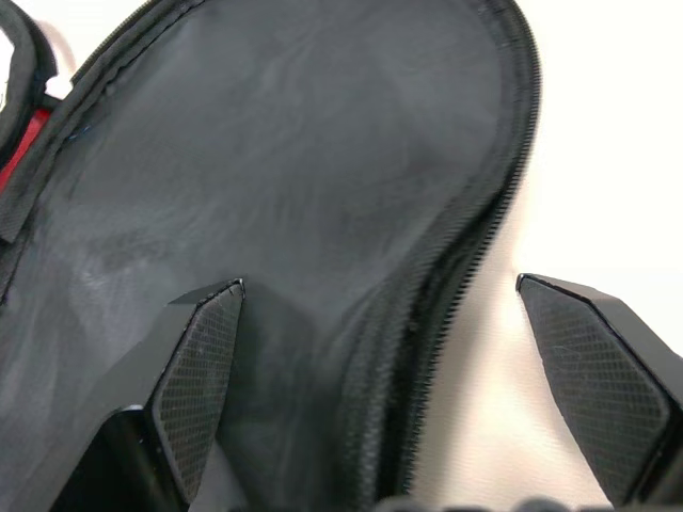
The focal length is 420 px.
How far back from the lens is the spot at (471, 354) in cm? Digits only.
9.7
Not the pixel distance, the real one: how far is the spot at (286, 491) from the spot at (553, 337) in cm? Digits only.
6.2
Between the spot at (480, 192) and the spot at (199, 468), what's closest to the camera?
spot at (199, 468)
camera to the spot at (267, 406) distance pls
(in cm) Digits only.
9.3
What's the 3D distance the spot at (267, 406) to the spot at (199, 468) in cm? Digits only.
2.2
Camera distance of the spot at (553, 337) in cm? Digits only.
8.5
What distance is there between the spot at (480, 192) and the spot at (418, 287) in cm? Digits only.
3.1
